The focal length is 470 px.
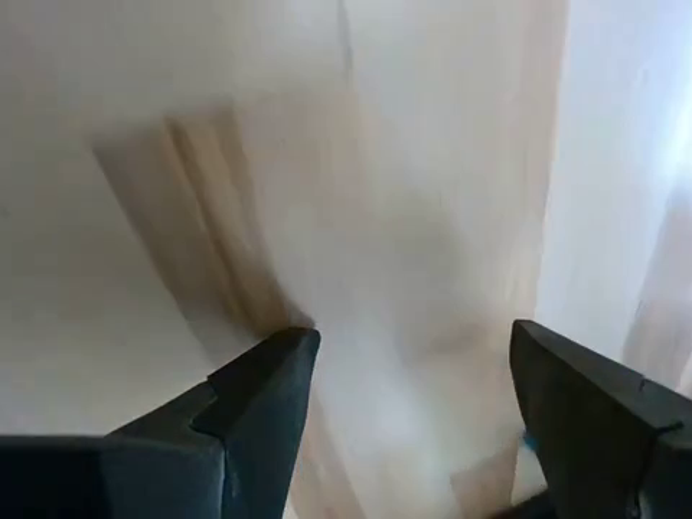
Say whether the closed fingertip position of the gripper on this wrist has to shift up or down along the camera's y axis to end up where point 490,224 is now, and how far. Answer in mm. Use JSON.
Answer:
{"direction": "up", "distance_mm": 27}

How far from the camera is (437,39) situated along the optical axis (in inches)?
3.10

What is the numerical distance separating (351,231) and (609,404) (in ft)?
0.177

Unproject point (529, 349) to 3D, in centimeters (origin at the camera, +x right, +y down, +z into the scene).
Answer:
(3.7, 1.8, 9.1)

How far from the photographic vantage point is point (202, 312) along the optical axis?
93mm

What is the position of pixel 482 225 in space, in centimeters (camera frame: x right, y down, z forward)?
(3.1, -0.8, 10.6)

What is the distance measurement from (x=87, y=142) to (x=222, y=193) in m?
0.021

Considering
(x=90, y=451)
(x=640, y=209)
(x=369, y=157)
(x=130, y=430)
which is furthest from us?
(x=640, y=209)

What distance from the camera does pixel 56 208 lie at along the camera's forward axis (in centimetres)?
7.4

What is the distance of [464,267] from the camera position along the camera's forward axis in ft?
0.366

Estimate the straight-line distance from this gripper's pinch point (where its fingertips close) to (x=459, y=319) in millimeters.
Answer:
20

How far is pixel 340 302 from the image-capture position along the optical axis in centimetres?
10.4

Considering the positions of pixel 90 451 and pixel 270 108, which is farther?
pixel 270 108

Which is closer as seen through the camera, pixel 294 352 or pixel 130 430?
pixel 130 430

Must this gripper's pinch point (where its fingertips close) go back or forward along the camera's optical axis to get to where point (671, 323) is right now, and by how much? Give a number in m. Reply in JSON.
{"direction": "forward", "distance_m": 0.057}

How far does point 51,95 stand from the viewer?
0.215 ft

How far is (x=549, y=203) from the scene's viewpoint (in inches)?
4.32

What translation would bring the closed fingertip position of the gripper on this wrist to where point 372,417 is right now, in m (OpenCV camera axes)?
(-0.007, 0.026, 0.024)

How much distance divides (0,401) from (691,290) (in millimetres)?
197

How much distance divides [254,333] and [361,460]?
0.067m

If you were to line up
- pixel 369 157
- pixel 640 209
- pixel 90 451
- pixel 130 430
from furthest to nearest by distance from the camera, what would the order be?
pixel 640 209 → pixel 369 157 → pixel 130 430 → pixel 90 451

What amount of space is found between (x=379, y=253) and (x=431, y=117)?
30 mm

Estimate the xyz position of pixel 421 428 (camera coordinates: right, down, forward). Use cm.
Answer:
(2.4, 5.3, 14.5)

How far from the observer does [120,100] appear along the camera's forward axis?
6.9 cm

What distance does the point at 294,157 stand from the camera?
3.24 inches

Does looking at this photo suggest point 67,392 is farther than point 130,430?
Yes

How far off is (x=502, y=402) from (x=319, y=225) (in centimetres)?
10.1
